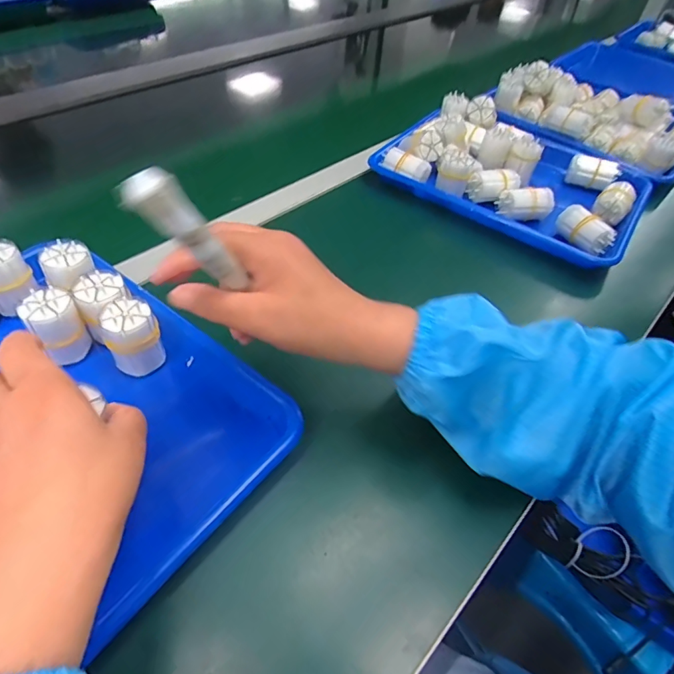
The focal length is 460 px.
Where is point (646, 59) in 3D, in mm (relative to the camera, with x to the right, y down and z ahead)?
(725, -650, 1073)

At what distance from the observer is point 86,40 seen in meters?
1.171

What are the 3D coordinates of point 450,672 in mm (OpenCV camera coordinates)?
(102, 301, 411)

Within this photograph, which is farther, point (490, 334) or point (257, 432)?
point (257, 432)

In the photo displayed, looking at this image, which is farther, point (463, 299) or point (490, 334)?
point (463, 299)

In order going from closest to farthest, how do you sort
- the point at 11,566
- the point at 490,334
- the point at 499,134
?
the point at 11,566, the point at 490,334, the point at 499,134

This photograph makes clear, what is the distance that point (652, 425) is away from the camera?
0.280m

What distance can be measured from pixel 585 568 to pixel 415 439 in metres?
0.353

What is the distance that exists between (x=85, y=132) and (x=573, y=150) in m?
2.060

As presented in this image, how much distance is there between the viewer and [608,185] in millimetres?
632

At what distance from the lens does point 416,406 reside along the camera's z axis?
322mm

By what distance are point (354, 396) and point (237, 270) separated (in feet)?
0.511

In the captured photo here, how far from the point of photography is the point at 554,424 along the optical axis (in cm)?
29.8

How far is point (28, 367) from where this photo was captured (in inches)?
9.30

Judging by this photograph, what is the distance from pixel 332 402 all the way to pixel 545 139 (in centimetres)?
58.3

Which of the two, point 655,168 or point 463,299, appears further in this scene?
point 655,168

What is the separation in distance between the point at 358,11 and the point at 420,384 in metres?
2.248

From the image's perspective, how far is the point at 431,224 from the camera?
1.959 feet

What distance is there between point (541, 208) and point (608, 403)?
0.360m

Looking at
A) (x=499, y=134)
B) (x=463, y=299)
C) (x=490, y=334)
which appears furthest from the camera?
(x=499, y=134)

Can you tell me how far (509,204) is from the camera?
566mm

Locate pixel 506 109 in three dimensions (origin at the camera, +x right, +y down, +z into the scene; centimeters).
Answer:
(28.0, -37.6, 75.5)

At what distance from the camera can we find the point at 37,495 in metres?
0.201
